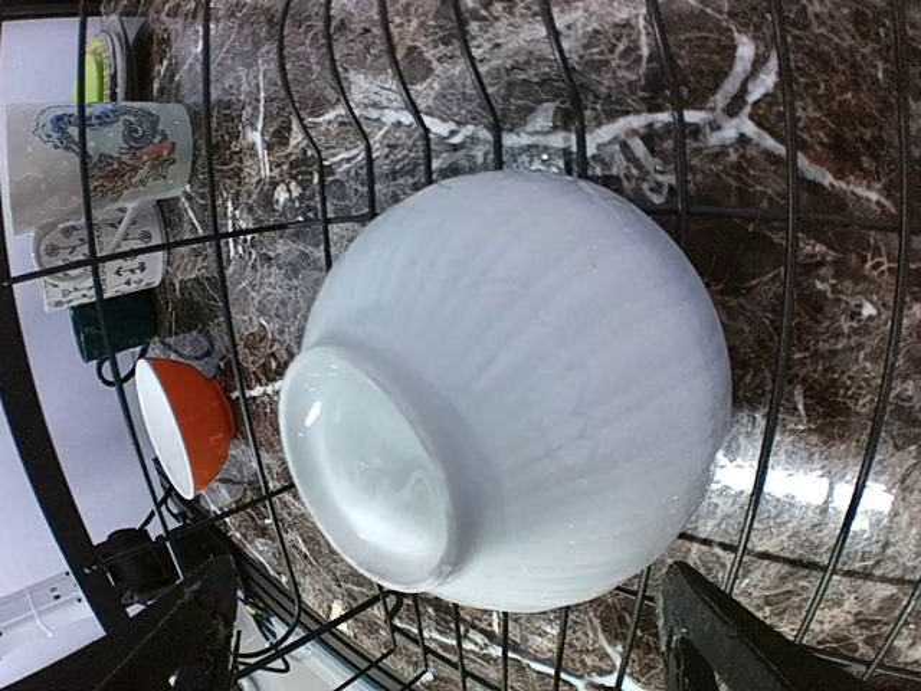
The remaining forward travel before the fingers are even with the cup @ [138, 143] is 24 centimetres.
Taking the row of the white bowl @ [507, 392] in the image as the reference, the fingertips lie below it.
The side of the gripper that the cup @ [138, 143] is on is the left.
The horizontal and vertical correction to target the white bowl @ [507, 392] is 1 centimetre to the right and 5 centimetres up.
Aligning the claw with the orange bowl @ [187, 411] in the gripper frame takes 18 centimetres to the left and 9 centimetres down.
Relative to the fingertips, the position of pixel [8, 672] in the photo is lower.
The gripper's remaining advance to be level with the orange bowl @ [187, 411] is 20 centimetres.
